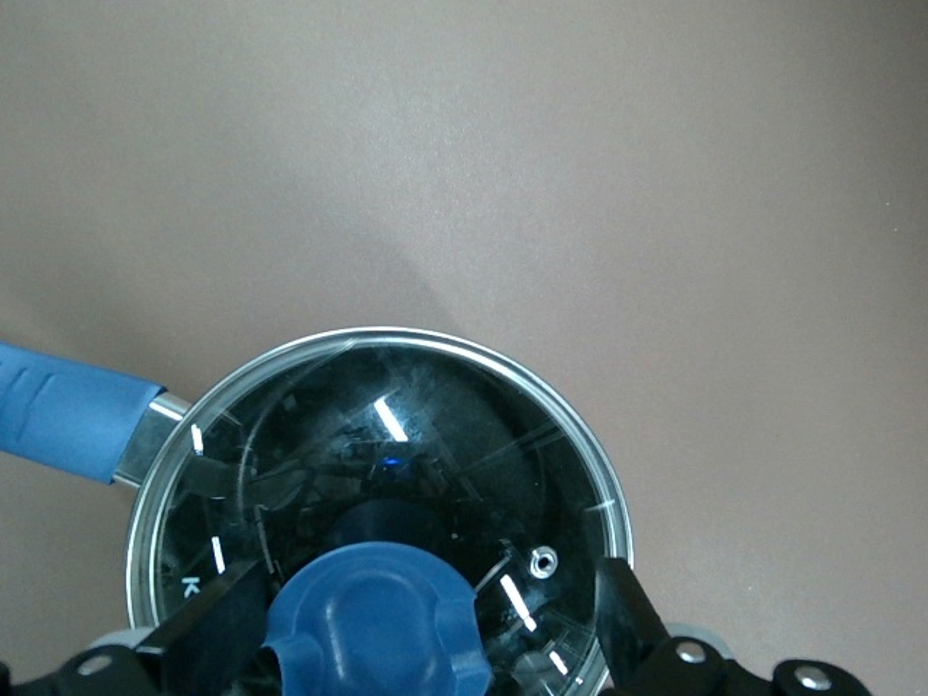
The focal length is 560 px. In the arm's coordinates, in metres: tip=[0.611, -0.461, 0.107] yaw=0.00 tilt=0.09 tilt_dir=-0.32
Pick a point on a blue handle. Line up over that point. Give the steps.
Blue handle: at (73, 413)
Going straight down, the gripper lands at: (433, 566)
Gap right in the picture ≈ -0.117 m
Gap up in the picture ≈ 0.042 m
Picture right, in the arm's axes = (cos(yaw), sin(yaw)) = (cos(0.00), sin(0.00)) = (1.000, 0.000)
Picture up, in the arm's axes = (-sin(yaw), cos(yaw)) = (0.000, 1.000)
Move = gap right × picture right + gap up × picture up = -0.117 × (1.000, 0.000) + 0.042 × (0.000, 1.000) = (-0.117, 0.042) m
New position = tip + move = (0.611, -0.461) + (-0.117, 0.042) = (0.494, -0.419) m
Length of the move = √((-0.117)² + 0.042²) = 0.124 m
Lined up before moving (within 0.02 m)? 0.124 ≥ 0.02, so no
